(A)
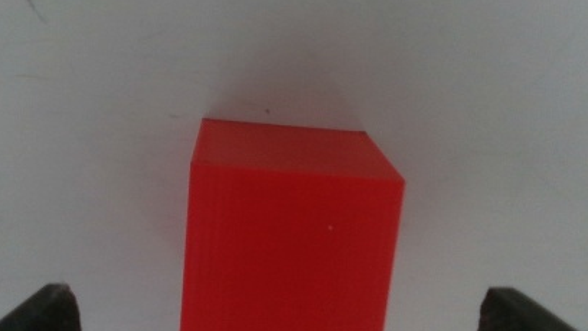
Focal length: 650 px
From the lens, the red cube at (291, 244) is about 14.8 centimeters away.
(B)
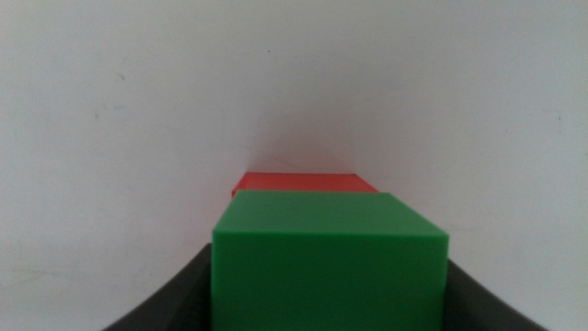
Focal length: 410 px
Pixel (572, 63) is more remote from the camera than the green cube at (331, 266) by 8.5 centimeters.
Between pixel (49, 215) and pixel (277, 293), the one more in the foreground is pixel (277, 293).
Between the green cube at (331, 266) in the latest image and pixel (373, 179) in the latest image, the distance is 9.3 centimeters.
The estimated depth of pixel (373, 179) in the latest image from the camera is 18.4 centimeters.
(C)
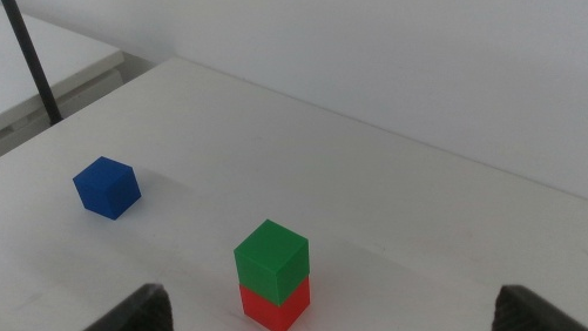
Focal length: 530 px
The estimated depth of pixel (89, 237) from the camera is 64.2 centimeters.
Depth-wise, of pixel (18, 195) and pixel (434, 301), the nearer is pixel (434, 301).
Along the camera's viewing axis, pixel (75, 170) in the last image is 73.5 centimeters out.
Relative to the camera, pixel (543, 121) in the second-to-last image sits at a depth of 18.3 centimeters.
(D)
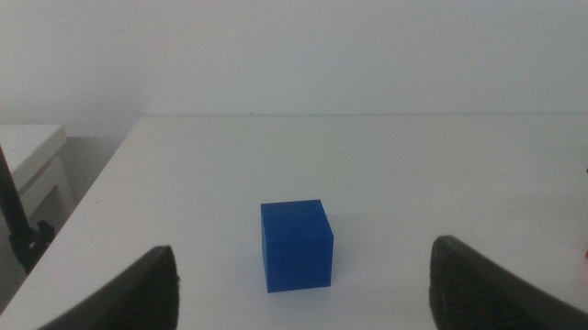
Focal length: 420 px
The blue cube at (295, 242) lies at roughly 30.6 centimeters from the camera.
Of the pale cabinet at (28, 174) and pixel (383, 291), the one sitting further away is the pale cabinet at (28, 174).
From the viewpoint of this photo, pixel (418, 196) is 45.1 centimeters away.
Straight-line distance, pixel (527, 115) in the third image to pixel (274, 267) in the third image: 38.2 centimeters.
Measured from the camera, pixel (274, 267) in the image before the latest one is 46.9 centimeters away.
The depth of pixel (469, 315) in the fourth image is 9.6 centimeters.
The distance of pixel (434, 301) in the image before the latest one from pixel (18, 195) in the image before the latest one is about 54.3 centimeters.
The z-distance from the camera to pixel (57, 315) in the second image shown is 18.5 centimeters.
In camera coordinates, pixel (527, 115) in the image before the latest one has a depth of 64.8 centimeters.
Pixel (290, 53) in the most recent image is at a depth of 59.4 centimeters.
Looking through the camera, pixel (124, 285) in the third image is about 58.9 centimeters away.
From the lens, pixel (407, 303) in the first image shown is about 21.1 centimeters away.
